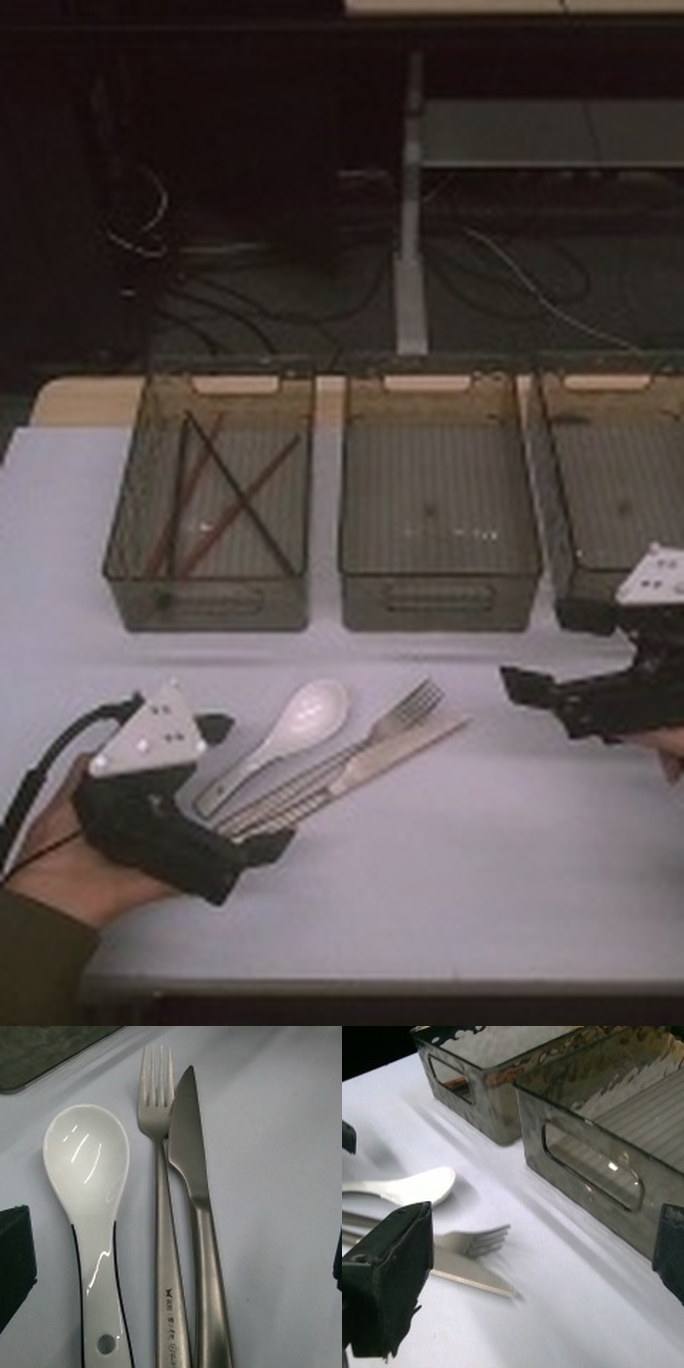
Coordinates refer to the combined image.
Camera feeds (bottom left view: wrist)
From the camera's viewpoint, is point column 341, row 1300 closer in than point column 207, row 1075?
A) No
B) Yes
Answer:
B) Yes
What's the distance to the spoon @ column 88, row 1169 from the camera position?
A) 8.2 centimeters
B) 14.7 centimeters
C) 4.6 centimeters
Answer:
B) 14.7 centimeters
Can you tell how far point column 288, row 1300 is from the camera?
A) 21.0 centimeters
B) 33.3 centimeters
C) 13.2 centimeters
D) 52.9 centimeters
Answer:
C) 13.2 centimeters
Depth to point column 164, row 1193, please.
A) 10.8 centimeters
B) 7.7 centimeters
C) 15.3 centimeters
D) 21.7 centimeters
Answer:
C) 15.3 centimeters
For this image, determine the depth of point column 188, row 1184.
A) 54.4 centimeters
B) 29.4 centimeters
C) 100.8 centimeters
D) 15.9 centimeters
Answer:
D) 15.9 centimeters
